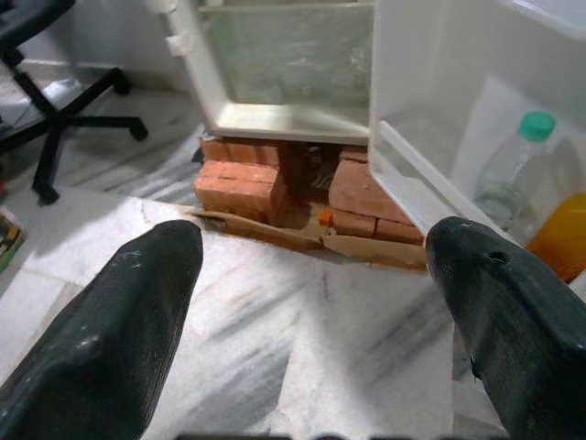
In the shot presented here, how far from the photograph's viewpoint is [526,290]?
2.47 inches

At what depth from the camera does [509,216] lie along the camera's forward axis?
44.1 cm

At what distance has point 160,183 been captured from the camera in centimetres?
113.7

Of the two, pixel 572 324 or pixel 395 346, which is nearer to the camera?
pixel 572 324

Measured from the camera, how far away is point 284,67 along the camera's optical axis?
0.796m

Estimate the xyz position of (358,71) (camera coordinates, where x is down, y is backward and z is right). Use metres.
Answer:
(-0.304, -0.756, 0.129)

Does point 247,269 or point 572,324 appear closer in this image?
point 572,324

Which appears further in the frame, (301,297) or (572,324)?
(301,297)

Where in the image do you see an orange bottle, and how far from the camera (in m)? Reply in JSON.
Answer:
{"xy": [559, 233], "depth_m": 0.383}

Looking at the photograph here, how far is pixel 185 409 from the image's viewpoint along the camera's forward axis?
2.504 ft

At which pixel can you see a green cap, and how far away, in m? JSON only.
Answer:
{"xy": [537, 126], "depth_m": 0.352}

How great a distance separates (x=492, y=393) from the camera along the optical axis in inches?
2.98

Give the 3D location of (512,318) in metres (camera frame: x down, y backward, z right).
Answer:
(0.017, -0.065, 0.038)

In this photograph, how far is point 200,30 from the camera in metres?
0.757

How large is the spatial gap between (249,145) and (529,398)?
874mm

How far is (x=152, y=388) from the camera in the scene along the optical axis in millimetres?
72

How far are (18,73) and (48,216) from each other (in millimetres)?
450

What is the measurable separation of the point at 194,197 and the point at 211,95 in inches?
12.98

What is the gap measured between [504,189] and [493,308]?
0.425m
